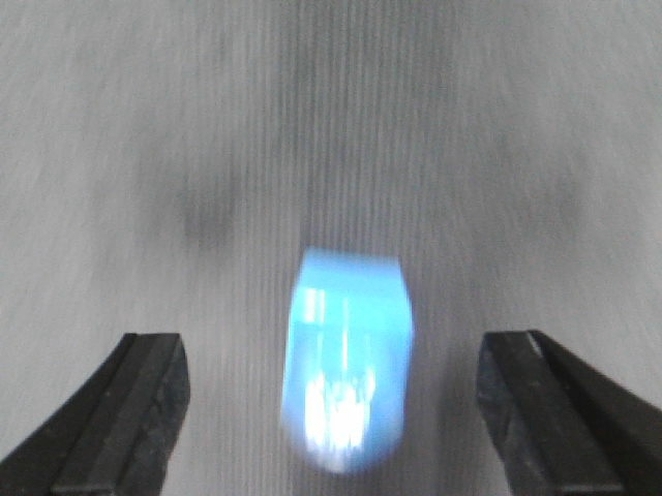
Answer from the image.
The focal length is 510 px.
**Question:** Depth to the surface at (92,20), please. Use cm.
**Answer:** ~14.1 cm

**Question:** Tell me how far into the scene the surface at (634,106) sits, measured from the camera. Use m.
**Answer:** ~0.140 m

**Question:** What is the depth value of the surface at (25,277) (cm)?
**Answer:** ~15.7 cm

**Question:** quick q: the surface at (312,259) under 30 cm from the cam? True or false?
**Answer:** true

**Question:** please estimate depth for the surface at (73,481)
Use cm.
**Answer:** ~7.0 cm

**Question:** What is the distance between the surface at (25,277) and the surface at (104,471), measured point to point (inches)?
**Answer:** ~4.2 in

